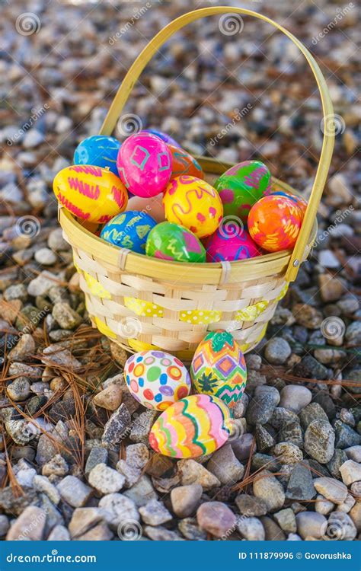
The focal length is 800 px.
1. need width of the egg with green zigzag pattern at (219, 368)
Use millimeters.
Roughly 41 mm.
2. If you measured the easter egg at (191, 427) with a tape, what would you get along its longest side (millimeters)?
around 60 mm
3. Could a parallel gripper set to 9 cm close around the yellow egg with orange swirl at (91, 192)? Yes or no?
Yes.
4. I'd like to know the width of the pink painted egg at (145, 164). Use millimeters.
Just about 41 mm.
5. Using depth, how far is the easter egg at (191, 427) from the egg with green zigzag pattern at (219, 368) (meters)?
About 0.054 m apart.
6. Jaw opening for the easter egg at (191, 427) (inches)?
Looks like 1.6 in.
